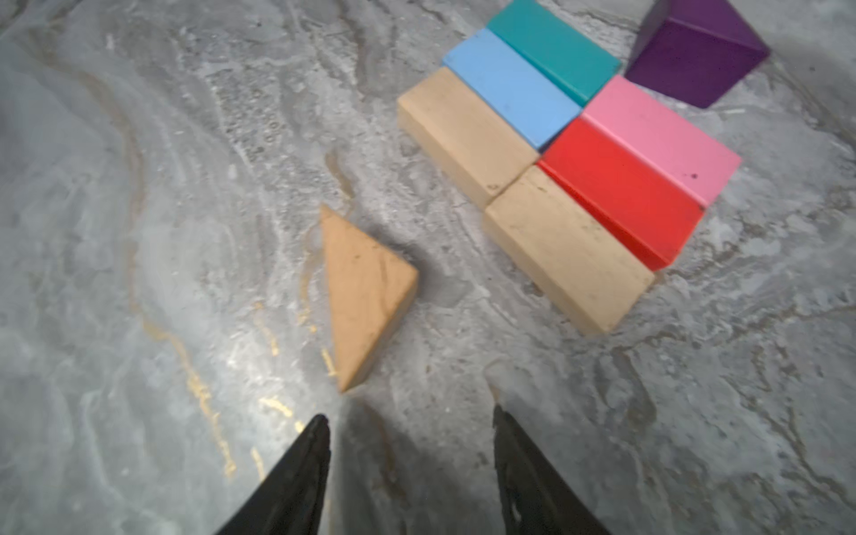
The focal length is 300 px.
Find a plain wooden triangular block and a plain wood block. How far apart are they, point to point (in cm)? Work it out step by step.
Plain wooden triangular block: at (370, 277), depth ≈ 9.8 cm
Plain wood block: at (586, 272), depth ≈ 11.1 cm
Gap in the image plane ≈ 7.9 cm
Depth gap = 11.1 - 9.8 = 1.3 cm
Straight-line distance = √(gap in the image plane² + depth gap²) = √(7.9² + 1.3²) = 8.0 cm
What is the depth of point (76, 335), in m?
0.113
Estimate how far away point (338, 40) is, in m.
0.159
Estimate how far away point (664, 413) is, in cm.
11.0
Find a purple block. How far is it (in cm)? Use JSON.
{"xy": [697, 49], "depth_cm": 13.3}
